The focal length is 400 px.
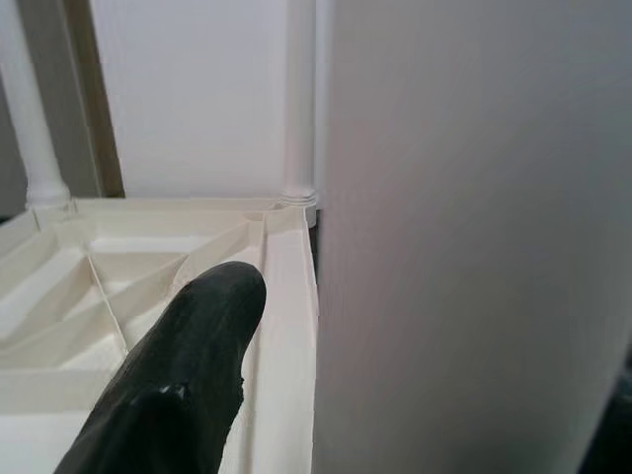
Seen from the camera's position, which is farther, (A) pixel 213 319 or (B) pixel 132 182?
(B) pixel 132 182

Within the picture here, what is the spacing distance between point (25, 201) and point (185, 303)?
0.554m

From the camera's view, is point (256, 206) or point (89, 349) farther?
point (256, 206)

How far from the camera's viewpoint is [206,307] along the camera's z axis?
72mm

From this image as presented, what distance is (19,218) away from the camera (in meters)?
0.482

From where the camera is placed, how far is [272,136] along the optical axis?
1.738 feet

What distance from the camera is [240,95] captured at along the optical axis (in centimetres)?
51.7

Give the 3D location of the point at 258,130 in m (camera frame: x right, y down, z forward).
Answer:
(-0.075, -0.132, 0.528)

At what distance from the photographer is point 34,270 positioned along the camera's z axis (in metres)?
0.434

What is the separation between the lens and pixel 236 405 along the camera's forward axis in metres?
0.072

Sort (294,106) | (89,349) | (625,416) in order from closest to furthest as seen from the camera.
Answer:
(625,416) < (89,349) < (294,106)

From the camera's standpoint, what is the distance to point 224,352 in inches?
2.70

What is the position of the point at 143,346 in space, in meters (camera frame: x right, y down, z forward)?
(-0.028, 0.019, 0.065)

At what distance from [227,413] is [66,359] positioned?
0.292 meters

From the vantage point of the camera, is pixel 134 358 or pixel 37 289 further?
pixel 37 289

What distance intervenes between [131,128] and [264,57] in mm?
201

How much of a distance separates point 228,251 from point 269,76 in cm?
22.8

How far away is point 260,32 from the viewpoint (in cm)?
49.4

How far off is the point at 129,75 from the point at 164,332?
546 millimetres

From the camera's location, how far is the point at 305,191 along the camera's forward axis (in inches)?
21.07

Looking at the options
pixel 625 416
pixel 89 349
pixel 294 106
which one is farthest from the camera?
pixel 294 106

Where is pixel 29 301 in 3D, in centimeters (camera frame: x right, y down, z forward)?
(-26.5, 6.6, 37.0)

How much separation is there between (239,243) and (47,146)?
26.8 cm
